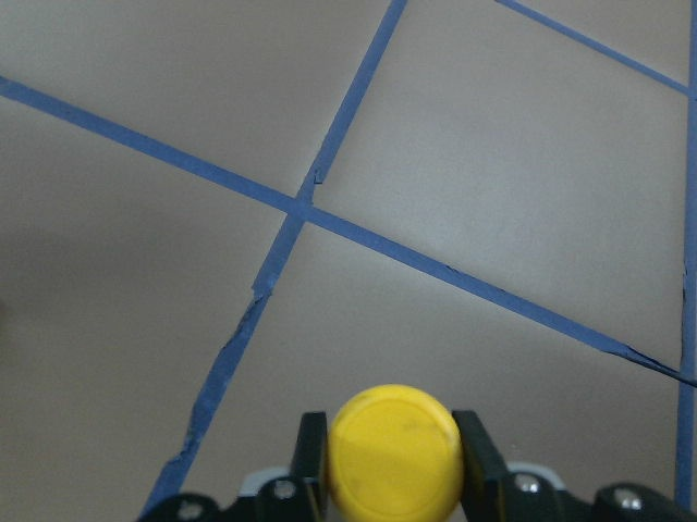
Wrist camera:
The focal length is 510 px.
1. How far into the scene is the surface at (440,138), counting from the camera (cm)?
About 31.6 cm.
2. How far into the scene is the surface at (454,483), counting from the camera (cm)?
About 13.5 cm.
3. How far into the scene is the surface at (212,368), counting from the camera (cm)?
About 23.0 cm.
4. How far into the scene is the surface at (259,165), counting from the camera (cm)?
About 27.4 cm.
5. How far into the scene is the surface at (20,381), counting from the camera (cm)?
About 20.7 cm.
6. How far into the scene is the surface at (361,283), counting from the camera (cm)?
About 26.5 cm.
